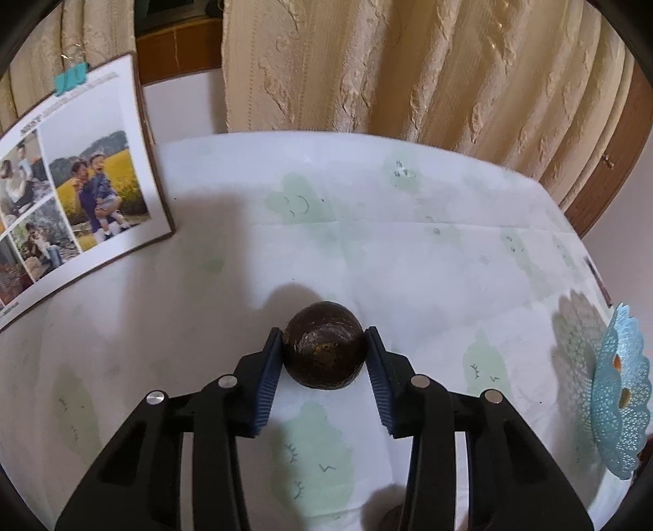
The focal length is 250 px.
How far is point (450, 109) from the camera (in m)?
0.41
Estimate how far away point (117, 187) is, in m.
0.12
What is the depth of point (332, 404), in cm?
11.7
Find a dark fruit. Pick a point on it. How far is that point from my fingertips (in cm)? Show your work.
Where the fingertips would meet: at (323, 334), depth ≈ 13.1 cm
Dark fruit: at (325, 345), depth ≈ 10.3 cm
Ahead = object depth - fingertip depth = 10.3 - 13.1 = -2.8 cm
Right of the fingertips ≈ 0.1 cm
Down from the fingertips ≈ -0.2 cm
Straight-line distance = sqrt(ahead^2 + right^2 + down^2) = sqrt((-2.8)^2 + 0.1^2 + (-0.2)^2) = 2.8 cm
